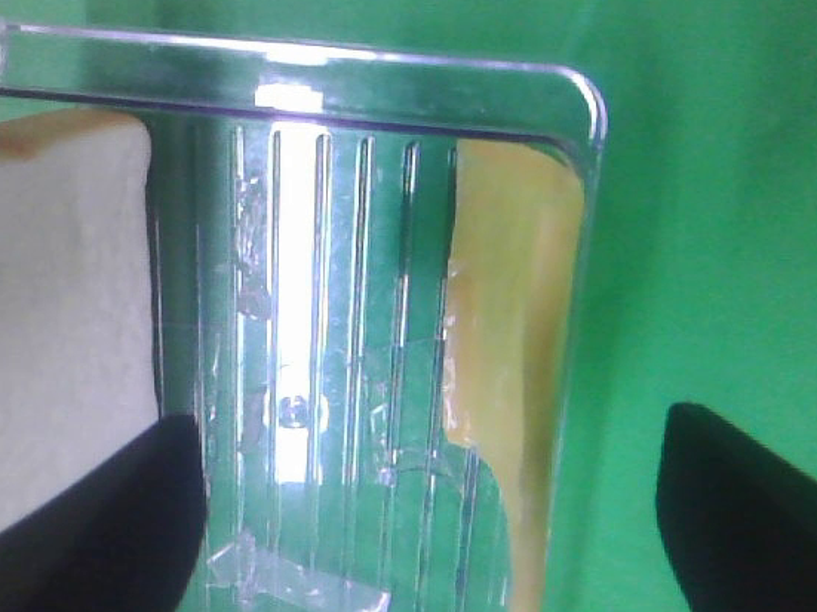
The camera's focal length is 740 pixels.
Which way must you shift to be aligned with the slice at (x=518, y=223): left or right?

Easy: right.

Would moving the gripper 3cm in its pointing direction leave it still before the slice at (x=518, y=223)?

Yes.

